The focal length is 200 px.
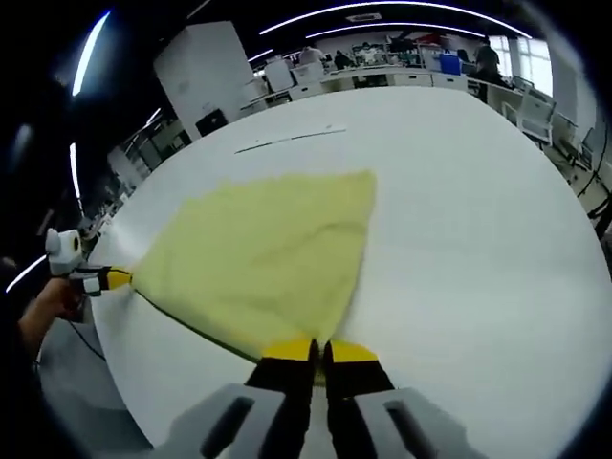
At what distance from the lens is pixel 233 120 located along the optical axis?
7.504 feet

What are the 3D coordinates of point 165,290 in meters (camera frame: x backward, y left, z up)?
(-0.184, 0.176, -0.052)

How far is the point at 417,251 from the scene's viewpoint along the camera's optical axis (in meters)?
0.146

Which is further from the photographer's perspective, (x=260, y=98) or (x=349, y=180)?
(x=260, y=98)

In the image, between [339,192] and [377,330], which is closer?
[377,330]

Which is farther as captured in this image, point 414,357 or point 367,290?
point 367,290

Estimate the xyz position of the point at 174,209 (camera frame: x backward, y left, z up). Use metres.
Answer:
(-0.368, 0.321, 0.081)

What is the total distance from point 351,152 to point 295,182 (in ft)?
0.336

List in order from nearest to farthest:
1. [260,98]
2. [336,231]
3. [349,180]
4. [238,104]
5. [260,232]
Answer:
[336,231] → [260,232] → [349,180] → [260,98] → [238,104]

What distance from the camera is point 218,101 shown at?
203.3 centimetres

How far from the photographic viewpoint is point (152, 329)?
0.170 m

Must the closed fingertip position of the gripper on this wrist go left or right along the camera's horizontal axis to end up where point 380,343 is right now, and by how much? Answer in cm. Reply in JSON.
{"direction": "right", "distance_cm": 2.9}

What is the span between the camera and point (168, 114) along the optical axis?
212.0 cm

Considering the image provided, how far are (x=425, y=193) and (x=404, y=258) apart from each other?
8.7 centimetres

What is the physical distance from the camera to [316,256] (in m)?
0.157

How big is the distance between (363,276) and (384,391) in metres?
0.095

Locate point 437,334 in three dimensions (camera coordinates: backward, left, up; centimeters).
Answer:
(-10.4, -7.8, -5.7)

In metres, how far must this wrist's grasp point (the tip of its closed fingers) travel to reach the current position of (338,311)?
0.013

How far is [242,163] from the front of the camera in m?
0.392

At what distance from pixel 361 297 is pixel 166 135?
20.110ft

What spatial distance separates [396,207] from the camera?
18.2 cm

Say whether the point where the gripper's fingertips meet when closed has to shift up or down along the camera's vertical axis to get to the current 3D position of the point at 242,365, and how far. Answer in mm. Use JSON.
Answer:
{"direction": "down", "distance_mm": 35}

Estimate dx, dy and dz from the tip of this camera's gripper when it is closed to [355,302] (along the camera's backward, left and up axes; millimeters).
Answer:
(-8, -16, 15)

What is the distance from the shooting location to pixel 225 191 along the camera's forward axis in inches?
11.89

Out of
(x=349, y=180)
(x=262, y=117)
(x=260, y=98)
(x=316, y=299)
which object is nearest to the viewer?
(x=316, y=299)

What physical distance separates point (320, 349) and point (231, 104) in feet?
10.428
